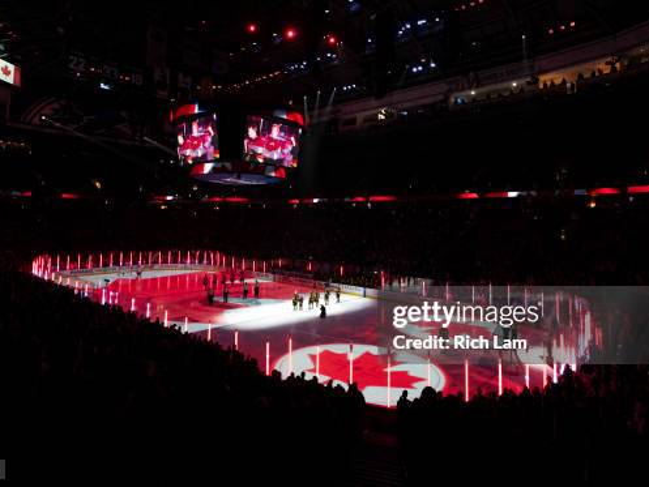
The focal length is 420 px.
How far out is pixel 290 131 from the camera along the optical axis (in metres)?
17.5

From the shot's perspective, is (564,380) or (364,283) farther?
(364,283)

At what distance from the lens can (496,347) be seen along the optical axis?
14.7 m

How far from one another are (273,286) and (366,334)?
13633mm

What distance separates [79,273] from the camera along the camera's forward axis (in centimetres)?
2984

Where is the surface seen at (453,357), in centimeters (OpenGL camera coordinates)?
(431, -381, -1434)

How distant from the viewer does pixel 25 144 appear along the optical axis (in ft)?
116

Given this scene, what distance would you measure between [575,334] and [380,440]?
10670 millimetres

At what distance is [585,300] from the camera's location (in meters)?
15.4

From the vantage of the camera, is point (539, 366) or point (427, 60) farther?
point (427, 60)

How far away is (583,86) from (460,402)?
22.9 meters

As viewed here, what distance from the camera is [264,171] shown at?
690 inches

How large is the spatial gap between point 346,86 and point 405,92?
500cm

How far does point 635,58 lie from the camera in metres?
22.3

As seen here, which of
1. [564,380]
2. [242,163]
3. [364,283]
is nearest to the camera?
[564,380]

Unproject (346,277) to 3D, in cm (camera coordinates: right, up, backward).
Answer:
(142, -225, -2794)

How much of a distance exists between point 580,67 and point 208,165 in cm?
2225

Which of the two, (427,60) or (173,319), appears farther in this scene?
(427,60)

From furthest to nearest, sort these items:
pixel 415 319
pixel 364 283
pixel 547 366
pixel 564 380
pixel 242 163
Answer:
pixel 364 283 → pixel 415 319 → pixel 242 163 → pixel 547 366 → pixel 564 380

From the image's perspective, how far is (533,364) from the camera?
1353 centimetres

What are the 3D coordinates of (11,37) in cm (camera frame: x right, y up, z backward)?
(-1580, 1038, -2051)

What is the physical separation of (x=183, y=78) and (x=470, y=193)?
19649mm

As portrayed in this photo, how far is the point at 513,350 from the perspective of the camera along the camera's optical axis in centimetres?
1402
